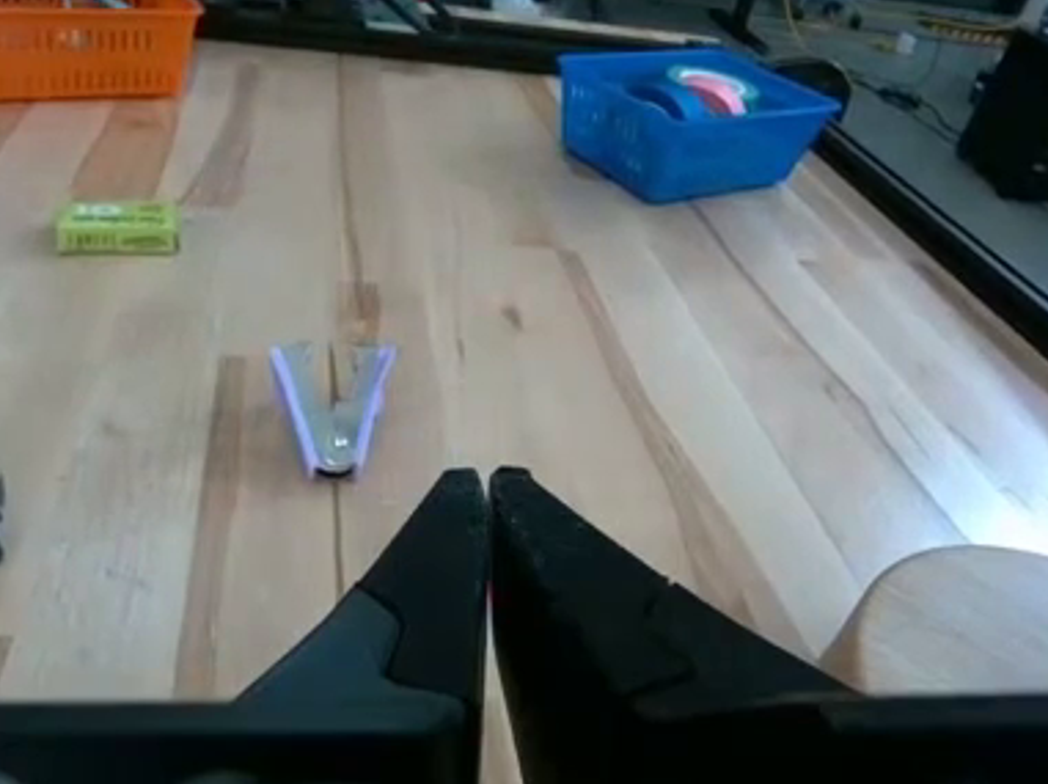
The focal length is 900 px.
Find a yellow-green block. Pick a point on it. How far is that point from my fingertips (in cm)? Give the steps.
Where the fingertips would meet: pixel (503, 521), depth ≈ 10.9 cm
Yellow-green block: pixel (103, 229), depth ≈ 39.9 cm
Ahead = object depth − fingertip depth = 39.9 − 10.9 = 29.0 cm
Right of the fingertips ≈ -15.0 cm
Down from the fingertips ≈ -8.1 cm
Total distance = √(ahead² + right² + down²) = √(29.0² + (-15.0)² + (-8.1)²) = 33.6 cm
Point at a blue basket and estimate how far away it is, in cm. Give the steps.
Location: (678, 160)
Edges: (562, 126), (823, 126)
Apparent size = 823 − 562 = 261 px
Real size ≈ 15.9 cm
Distance from the camera = focal length × real size / apparent size = 900 × 15.9 / 261 = 54.8 cm
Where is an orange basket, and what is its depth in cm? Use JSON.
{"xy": [34, 50], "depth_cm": 51.5}
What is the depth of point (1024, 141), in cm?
300.4
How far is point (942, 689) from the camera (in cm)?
22.7
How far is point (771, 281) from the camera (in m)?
0.47
